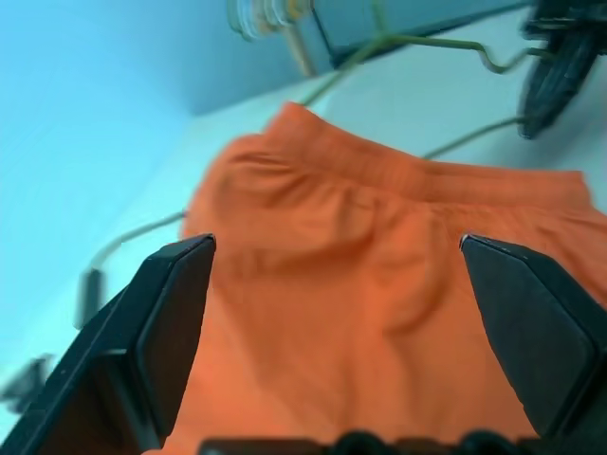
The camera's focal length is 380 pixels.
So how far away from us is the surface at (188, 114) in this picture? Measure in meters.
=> Roughly 0.825 m.
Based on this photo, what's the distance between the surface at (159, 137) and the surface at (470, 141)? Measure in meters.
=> Approximately 0.602 m.
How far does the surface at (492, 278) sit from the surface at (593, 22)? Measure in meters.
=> Around 0.263 m.
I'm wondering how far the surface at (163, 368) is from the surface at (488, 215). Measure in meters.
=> 0.271 m
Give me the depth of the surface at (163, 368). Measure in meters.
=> Close to 0.068 m.
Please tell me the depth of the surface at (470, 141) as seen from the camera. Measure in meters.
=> That's 0.389 m.
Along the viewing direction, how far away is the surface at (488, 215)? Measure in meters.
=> About 0.279 m from the camera.
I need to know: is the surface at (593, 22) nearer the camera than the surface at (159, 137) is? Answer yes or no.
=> Yes
